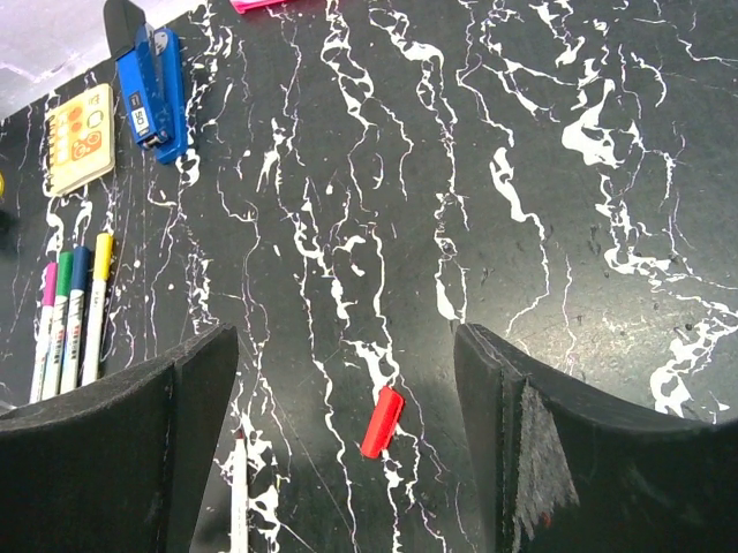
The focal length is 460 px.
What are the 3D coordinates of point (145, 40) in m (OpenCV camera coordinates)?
(-0.202, -0.217, 0.405)

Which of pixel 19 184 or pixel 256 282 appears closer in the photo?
pixel 256 282

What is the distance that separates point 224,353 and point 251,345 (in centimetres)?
19.9

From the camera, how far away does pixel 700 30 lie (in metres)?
0.26

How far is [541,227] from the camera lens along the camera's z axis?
0.27 m

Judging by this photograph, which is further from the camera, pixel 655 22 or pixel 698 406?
pixel 655 22

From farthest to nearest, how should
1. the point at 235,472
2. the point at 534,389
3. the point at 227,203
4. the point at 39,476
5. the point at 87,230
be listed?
1. the point at 87,230
2. the point at 227,203
3. the point at 235,472
4. the point at 534,389
5. the point at 39,476

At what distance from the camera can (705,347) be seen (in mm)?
224

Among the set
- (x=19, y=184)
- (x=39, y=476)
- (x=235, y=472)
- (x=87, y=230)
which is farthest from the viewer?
(x=19, y=184)

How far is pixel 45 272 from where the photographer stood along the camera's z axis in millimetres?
435

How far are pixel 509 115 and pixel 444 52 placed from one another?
0.07 metres

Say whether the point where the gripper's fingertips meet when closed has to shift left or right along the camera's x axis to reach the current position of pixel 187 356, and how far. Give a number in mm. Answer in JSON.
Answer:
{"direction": "left", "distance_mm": 35}

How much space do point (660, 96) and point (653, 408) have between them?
0.580 ft

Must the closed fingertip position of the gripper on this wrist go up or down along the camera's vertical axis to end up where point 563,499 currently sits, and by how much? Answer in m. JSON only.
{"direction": "down", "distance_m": 0.018}

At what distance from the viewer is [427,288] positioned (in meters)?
0.29

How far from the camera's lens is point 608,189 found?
0.849 ft

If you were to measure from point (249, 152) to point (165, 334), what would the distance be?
0.16 meters

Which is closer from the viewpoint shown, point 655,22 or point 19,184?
point 655,22

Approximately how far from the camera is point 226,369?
135mm

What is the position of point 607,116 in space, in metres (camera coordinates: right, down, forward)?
(0.142, -0.098, 0.269)

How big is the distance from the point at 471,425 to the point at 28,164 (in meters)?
0.57

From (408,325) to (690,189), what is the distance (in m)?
0.17

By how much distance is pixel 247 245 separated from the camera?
0.35 metres

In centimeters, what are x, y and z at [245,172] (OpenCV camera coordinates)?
(-10.1, -8.8, 36.8)

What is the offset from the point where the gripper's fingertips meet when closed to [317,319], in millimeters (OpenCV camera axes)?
(-27, 10, 160)

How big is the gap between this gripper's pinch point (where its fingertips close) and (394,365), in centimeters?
13.9

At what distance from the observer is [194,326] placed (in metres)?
0.35
